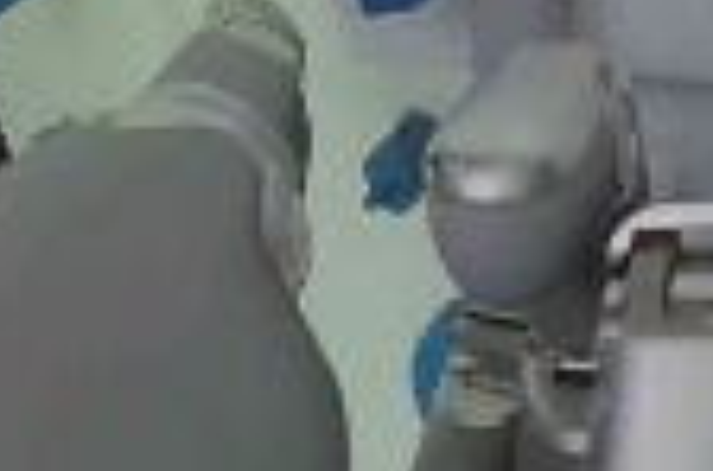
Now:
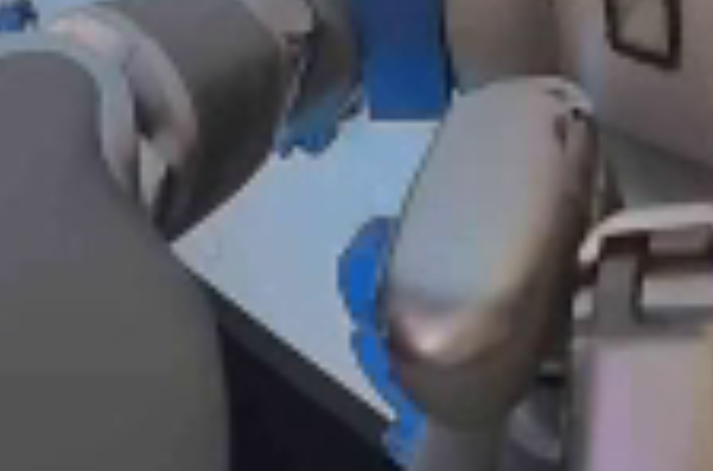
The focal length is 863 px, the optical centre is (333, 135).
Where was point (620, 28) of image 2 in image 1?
out of view
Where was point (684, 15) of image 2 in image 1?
out of view
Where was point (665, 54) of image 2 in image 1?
out of view
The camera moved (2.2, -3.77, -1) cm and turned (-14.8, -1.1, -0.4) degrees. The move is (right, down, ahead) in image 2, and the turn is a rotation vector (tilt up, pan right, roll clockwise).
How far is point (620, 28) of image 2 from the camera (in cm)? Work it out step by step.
Same point in image 1: out of view, so can't triangulate
Depth by eye ≈ 12.2 cm
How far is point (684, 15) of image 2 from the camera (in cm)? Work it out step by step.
Same point in image 1: out of view, so can't triangulate
Depth by eye ≈ 11.3 cm
